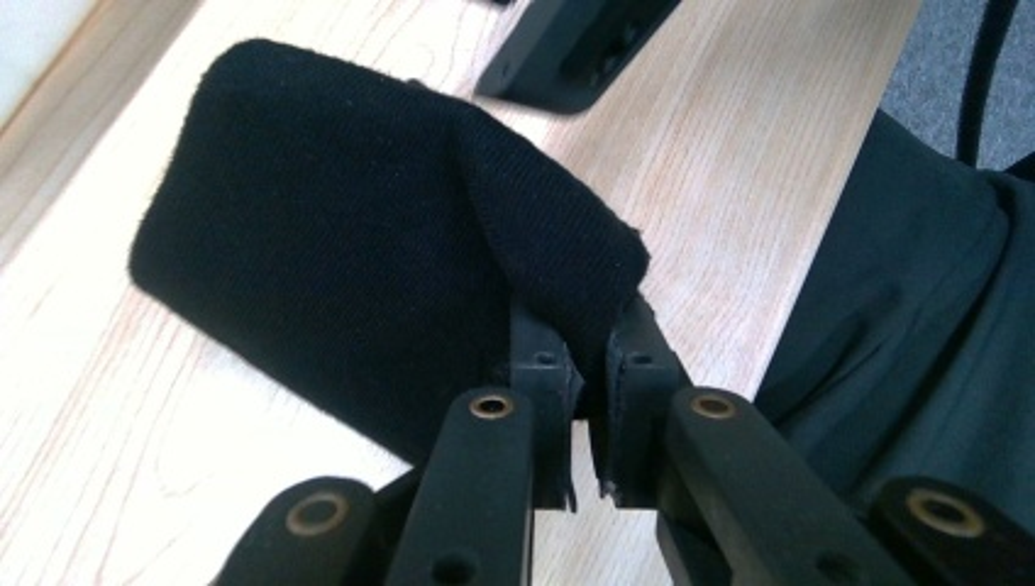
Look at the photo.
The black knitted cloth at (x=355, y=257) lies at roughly 0.098 m from the camera.
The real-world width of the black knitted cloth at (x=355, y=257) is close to 0.085 m.
